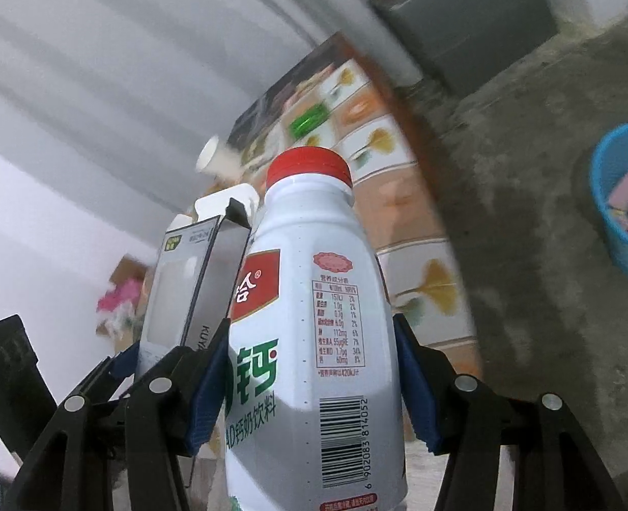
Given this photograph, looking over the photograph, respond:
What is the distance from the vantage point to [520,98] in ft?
2.40

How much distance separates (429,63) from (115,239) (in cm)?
154.5

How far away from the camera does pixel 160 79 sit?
1.01 m

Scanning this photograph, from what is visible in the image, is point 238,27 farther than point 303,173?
Yes

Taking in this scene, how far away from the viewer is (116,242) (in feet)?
4.34

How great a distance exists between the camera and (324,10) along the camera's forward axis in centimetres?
84.3

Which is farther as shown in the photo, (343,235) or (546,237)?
(546,237)

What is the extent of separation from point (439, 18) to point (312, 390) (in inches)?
40.14

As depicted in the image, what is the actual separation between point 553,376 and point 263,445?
0.64 m

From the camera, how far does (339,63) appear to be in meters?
0.67

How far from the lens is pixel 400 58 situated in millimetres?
1013

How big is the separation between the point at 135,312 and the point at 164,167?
0.71 metres

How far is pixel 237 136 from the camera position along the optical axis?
98.6 centimetres

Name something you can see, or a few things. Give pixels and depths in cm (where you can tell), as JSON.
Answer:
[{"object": "cable box", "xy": [192, 288]}, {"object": "white milk-drink bottle", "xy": [314, 344], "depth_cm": 8.6}]

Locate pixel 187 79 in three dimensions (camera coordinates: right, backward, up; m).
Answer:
(-0.503, -1.033, 0.696)

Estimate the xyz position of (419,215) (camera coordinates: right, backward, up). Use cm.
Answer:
(10.2, -28.9, 3.8)

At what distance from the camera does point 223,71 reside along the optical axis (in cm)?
103.3

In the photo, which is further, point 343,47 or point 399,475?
point 343,47
